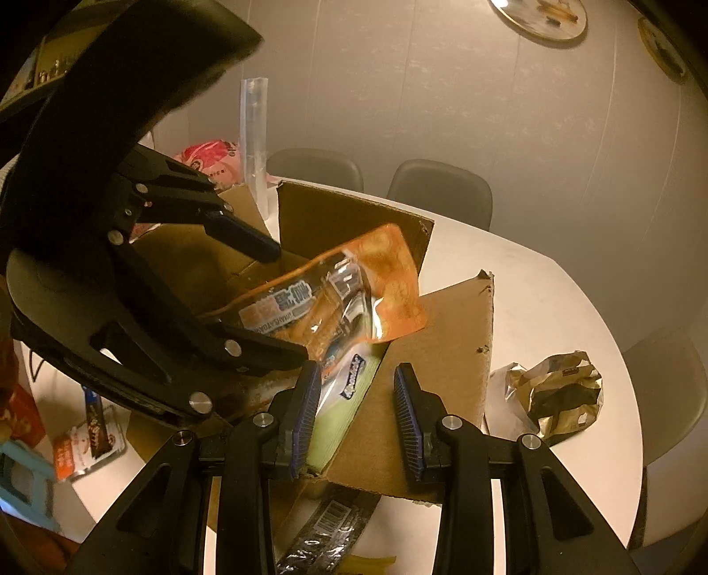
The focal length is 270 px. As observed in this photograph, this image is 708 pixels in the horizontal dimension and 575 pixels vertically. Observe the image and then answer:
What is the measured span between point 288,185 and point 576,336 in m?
0.512

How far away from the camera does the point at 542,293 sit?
454 mm

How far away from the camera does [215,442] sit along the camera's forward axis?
0.224ft

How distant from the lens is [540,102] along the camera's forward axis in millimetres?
592

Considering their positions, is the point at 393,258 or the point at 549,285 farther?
the point at 549,285

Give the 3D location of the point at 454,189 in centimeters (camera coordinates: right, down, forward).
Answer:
(36.6, -40.6, 88.0)

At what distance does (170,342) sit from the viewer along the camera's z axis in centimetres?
8.0

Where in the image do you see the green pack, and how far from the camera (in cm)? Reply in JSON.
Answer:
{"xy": [345, 398], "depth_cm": 15.1}

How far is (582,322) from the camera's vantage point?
0.401m

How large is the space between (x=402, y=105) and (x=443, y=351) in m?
1.036

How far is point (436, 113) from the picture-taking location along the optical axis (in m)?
0.794

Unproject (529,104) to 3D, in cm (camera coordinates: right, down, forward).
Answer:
(62.1, -70.0, 61.9)

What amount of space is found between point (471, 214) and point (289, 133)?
86.5cm

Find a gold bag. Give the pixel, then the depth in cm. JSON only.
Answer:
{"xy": [558, 389], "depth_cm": 21.2}

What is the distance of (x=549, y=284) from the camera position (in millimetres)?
485

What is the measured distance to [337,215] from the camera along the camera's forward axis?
0.202 metres

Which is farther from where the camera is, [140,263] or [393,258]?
[393,258]

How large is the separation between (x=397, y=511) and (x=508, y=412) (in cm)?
13.8

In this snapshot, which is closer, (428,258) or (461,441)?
(461,441)
